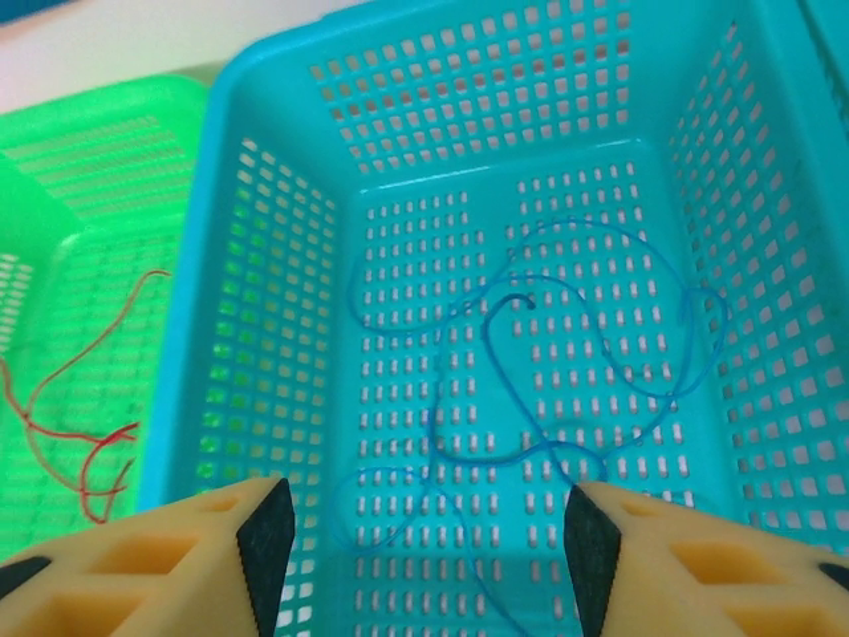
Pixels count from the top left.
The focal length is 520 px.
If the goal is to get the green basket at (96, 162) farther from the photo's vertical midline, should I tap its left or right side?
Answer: right
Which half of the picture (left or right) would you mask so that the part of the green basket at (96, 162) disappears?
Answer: left
